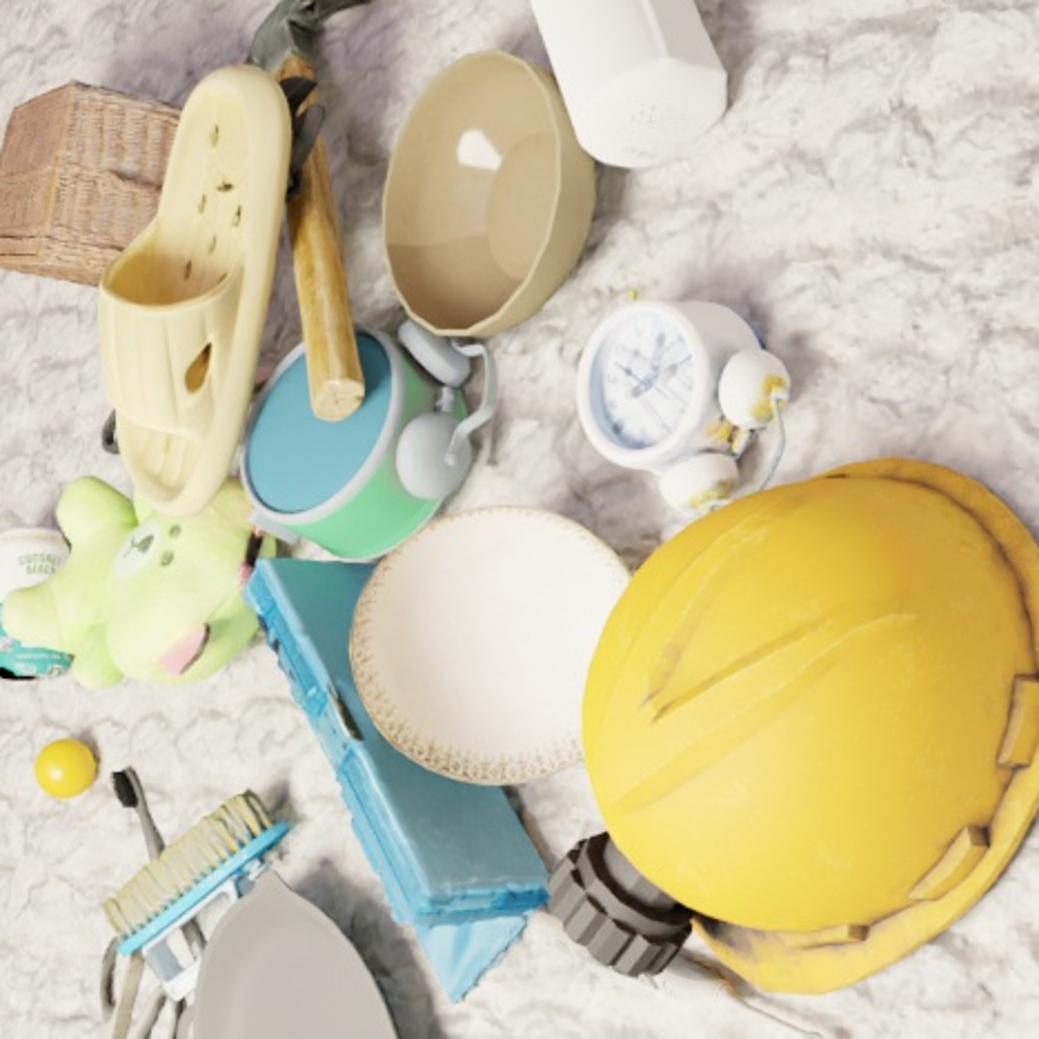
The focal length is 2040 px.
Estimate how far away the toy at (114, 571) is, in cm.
126.0
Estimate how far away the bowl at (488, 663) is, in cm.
102.5
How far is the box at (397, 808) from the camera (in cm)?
109.8
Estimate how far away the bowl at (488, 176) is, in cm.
108.6
